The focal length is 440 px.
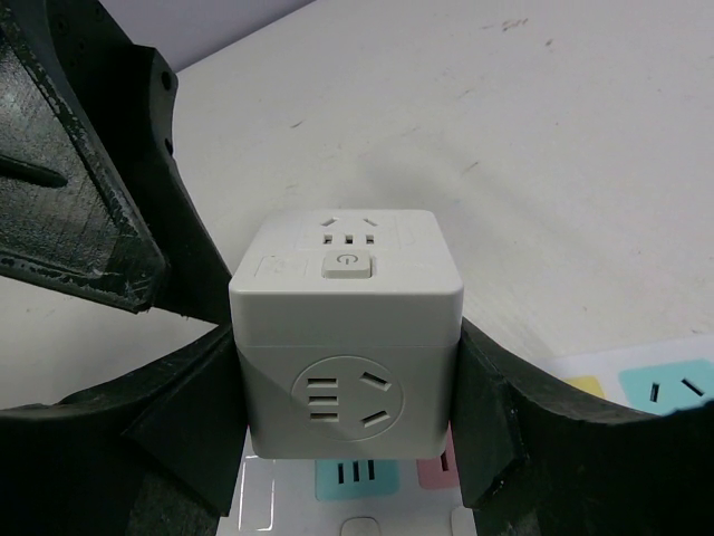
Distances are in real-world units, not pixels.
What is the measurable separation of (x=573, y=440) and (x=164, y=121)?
0.610ft

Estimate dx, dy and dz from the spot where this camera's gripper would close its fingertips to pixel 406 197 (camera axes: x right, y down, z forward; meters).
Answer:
(0.033, -0.065, 0.151)

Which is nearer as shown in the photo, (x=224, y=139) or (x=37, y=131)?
(x=37, y=131)

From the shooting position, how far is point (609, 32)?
35.4cm

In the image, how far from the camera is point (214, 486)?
0.104 m

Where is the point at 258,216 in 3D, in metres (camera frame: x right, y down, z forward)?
(-0.080, -0.037, 0.327)

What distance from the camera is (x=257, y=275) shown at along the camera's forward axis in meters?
0.111

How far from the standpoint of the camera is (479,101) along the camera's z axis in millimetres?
344

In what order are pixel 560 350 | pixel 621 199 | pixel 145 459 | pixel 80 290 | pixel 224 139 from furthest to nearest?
pixel 224 139 > pixel 621 199 > pixel 560 350 > pixel 80 290 > pixel 145 459

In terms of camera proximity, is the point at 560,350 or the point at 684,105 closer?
the point at 560,350

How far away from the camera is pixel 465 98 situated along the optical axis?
349mm

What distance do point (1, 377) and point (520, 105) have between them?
1.359ft

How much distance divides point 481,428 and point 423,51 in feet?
1.283

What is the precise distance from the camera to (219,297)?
0.493 feet

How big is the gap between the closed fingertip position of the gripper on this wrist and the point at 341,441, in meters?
0.041

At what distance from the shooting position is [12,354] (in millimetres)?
305

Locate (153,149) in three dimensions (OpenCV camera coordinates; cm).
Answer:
(-7.9, -4.4, 16.3)

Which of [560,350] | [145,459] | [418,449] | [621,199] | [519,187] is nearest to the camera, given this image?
[145,459]

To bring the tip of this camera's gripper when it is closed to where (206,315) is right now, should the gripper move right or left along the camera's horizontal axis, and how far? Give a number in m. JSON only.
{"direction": "left", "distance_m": 0.049}

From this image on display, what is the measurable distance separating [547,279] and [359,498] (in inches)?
5.80

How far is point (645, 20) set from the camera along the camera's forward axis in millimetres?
352

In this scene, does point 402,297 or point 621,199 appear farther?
point 621,199

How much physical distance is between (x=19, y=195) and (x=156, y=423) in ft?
0.227

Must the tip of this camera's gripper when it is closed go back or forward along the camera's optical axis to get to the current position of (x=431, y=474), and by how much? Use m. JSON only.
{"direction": "forward", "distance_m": 0.019}

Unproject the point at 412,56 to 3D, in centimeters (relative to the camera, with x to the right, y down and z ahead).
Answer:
(4.3, -19.6, 40.8)

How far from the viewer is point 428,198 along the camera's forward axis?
29.5cm

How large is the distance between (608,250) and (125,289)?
23.4 centimetres
